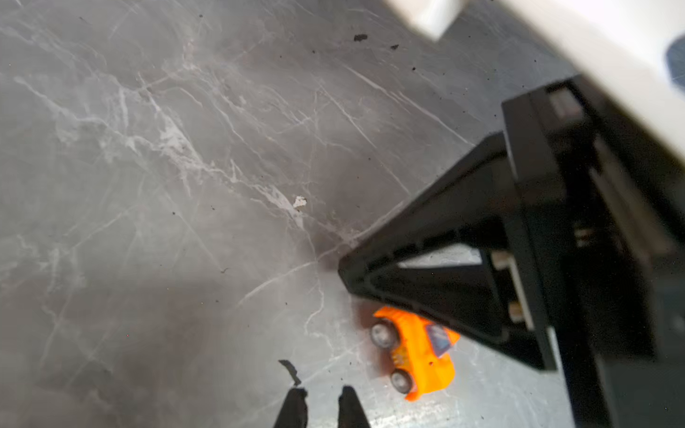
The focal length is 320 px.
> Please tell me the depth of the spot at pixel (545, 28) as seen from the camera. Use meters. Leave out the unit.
0.064
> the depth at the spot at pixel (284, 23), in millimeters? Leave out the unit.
196
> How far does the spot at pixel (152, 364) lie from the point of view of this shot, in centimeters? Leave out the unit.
12.9
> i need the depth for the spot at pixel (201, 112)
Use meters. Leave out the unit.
0.163
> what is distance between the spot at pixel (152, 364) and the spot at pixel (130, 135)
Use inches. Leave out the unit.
3.9
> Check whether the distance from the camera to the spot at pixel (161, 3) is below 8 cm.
No
